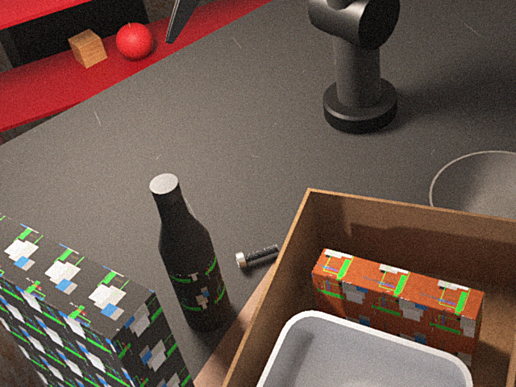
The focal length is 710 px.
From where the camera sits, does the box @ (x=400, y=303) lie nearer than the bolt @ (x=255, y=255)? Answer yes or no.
yes
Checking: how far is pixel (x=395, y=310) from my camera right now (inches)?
about 30.6 in
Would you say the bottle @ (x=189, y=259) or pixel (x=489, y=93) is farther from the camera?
pixel (x=489, y=93)
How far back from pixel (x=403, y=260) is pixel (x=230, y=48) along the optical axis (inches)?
about 17.0 in
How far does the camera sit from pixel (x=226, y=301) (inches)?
about 34.1 in
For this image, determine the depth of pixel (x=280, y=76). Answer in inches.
about 48.4 in
